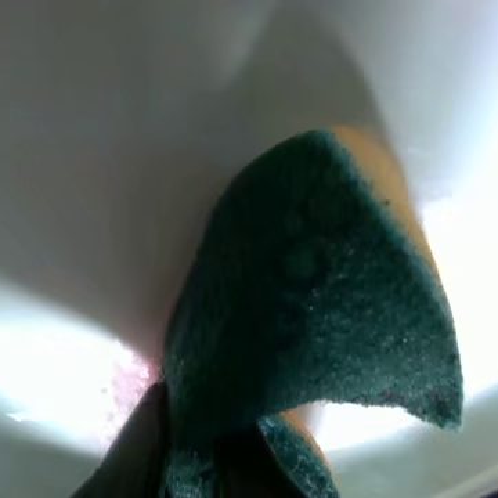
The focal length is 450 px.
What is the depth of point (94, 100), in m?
0.068
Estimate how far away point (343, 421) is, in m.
0.128
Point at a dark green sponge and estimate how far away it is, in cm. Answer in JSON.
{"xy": [311, 318], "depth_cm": 7.9}
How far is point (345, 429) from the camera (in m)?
0.130
